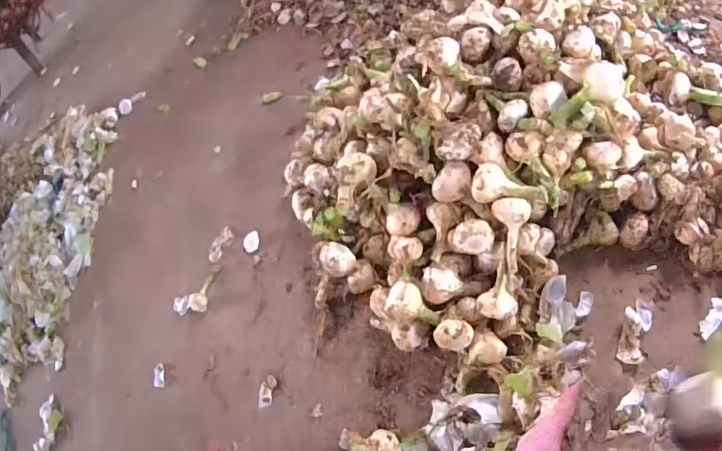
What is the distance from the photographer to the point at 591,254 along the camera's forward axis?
700 mm

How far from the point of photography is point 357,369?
2.414 ft

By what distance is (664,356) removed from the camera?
0.586 meters

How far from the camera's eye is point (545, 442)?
0.256 m

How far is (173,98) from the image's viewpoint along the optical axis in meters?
1.206

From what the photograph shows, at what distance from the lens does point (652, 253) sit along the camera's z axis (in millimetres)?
657

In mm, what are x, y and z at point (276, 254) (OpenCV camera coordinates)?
(-157, 49, 869)

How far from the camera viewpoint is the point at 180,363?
84.0 centimetres

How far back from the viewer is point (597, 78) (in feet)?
1.891

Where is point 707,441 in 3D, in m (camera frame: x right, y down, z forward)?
(0.259, 0.167, 0.266)

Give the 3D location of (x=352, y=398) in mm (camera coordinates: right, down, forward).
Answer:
(-22, 267, 715)

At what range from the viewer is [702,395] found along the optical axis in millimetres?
270
